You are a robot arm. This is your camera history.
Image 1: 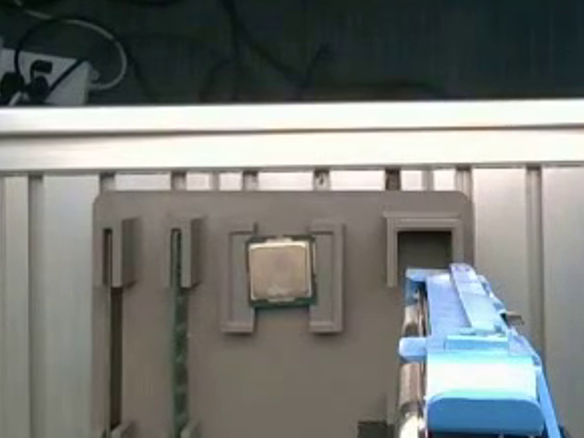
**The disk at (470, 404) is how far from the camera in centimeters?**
Around 11.5cm

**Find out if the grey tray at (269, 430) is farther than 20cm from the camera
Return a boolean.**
True

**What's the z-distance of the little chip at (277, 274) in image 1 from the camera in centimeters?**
Around 43.2cm

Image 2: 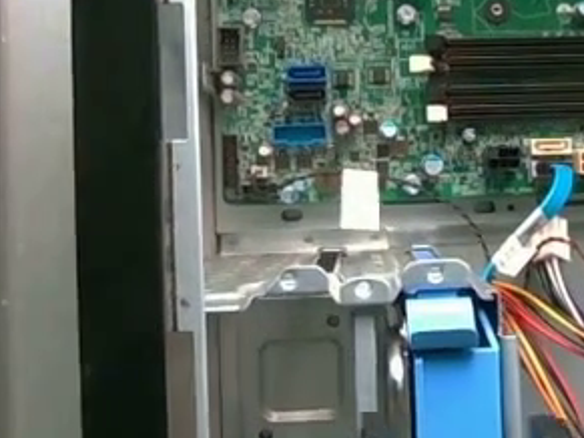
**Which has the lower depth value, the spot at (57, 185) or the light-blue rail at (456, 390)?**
The light-blue rail at (456, 390)

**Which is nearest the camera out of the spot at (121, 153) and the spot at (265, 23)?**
The spot at (121, 153)

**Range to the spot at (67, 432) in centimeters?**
Around 37.4cm

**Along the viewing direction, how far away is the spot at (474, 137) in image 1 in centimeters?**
Around 43.6cm

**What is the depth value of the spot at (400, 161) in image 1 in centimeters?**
Around 44.1cm

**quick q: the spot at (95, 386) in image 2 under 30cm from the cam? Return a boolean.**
True

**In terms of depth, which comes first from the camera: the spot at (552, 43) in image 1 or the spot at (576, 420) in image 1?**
The spot at (576, 420) in image 1

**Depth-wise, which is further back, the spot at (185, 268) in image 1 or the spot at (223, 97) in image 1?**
The spot at (223, 97) in image 1

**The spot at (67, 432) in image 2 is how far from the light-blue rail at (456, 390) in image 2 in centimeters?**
Around 23.3cm

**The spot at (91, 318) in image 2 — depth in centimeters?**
Around 18.8cm

